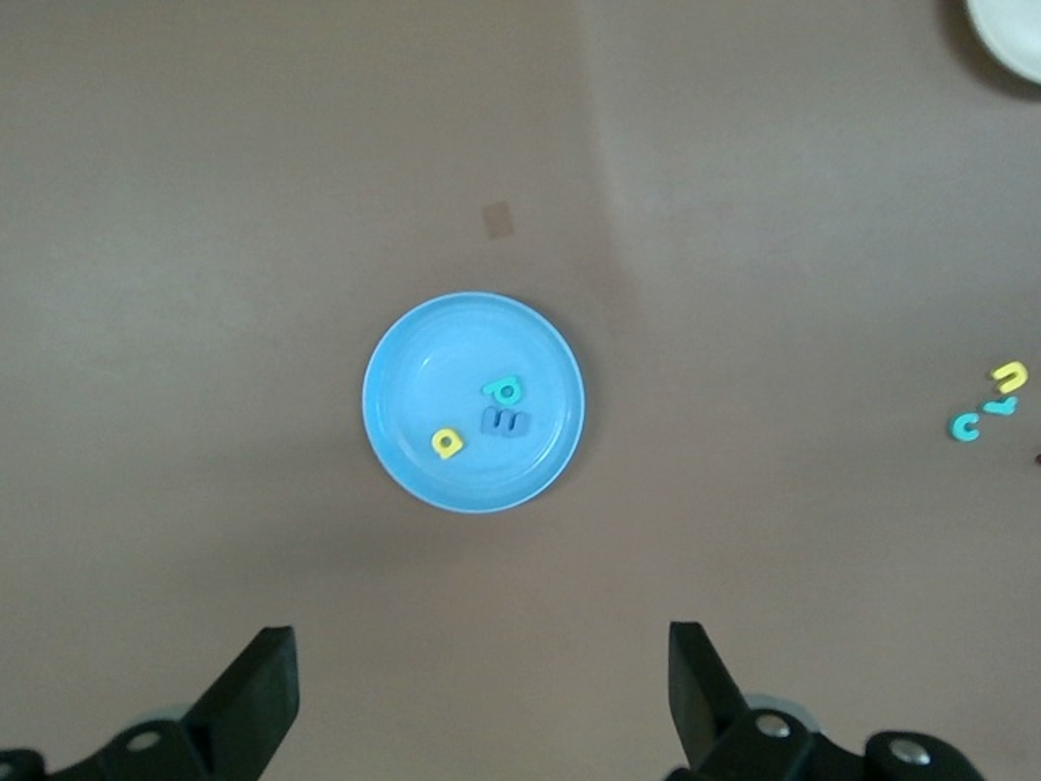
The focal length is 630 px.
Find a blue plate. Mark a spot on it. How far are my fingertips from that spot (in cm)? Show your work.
Where the fingertips would meet: at (486, 636), depth ≈ 16.4 cm
Blue plate: at (472, 365), depth ≈ 57.4 cm
Ahead = object depth - fingertip depth = 57.4 - 16.4 = 41.0 cm
Right of the fingertips ≈ -3.8 cm
Down from the fingertips ≈ -9.2 cm
Straight-line distance = √(ahead² + right² + down²) = √(41.0² + (-3.8)² + (-9.2)²) = 42.2 cm
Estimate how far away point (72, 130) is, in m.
0.565
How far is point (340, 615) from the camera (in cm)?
61.9
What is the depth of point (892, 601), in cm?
59.0
